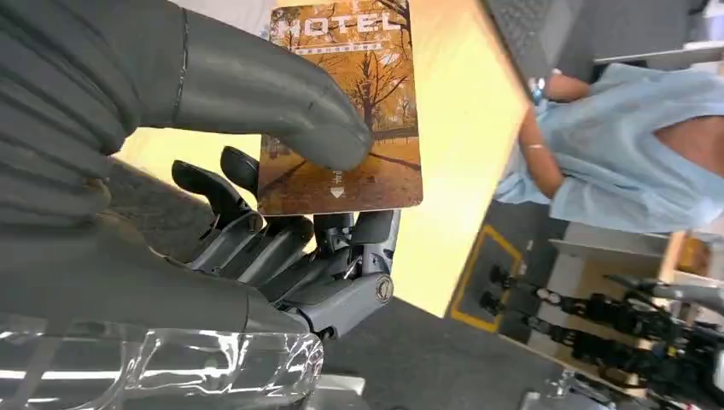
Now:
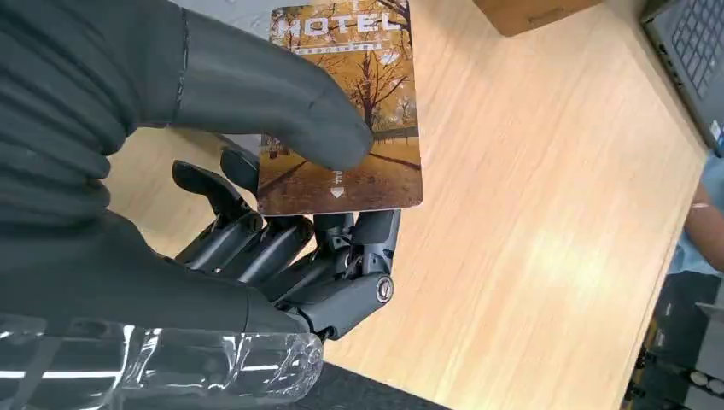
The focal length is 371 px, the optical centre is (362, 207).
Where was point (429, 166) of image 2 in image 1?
hidden
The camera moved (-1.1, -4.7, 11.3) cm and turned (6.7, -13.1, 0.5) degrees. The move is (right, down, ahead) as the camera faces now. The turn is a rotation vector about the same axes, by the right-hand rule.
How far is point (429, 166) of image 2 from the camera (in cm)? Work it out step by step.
In image 1: hidden, so can't triangulate
Estimated depth: about 28.5 cm
